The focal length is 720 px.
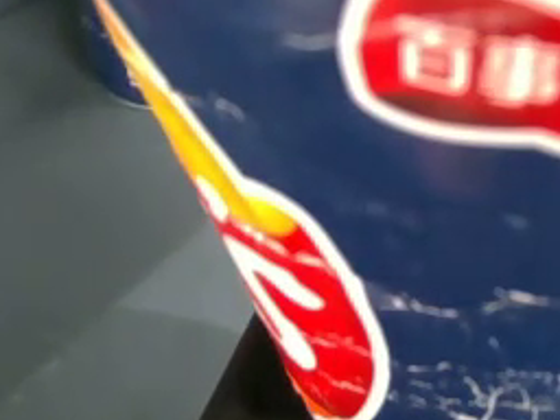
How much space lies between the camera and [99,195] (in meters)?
0.305

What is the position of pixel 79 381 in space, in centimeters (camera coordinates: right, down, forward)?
(-6.7, 5.9, 25.8)

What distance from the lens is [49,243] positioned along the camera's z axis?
289 mm

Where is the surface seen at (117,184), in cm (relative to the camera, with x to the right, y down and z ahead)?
(-6.4, -1.0, 30.8)

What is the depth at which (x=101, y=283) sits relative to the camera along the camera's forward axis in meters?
0.281

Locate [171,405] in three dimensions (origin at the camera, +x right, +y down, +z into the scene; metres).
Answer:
(-0.036, 0.068, 0.254)

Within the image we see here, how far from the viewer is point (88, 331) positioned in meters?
0.269

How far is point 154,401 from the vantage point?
0.255m

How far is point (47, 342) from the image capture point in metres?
0.266

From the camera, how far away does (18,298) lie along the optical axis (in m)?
0.275

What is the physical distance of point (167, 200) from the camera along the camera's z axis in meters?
0.305

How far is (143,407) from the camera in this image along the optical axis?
0.832 feet
